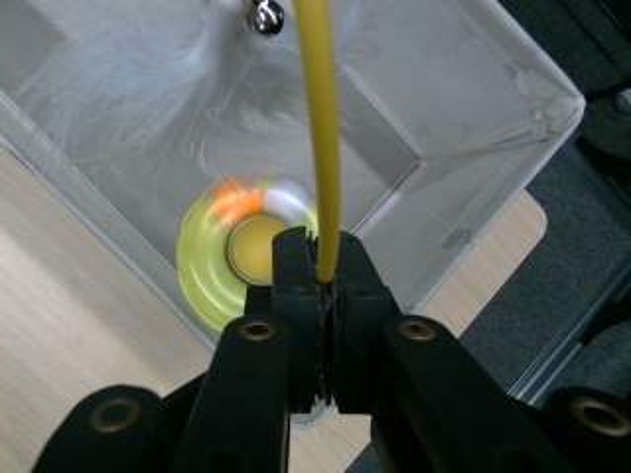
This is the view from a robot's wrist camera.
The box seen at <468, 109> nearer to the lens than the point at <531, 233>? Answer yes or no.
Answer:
Yes
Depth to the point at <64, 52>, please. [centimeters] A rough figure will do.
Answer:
Roughly 39 cm from the viewpoint.
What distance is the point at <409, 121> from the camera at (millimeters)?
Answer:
448 mm, roughly.
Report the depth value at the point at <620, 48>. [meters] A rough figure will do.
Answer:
Somewhere near 1.33 m.
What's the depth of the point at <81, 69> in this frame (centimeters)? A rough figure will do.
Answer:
Roughly 39 cm from the viewpoint.
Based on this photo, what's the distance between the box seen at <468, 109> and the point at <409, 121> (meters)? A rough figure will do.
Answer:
Roughly 0.08 m.
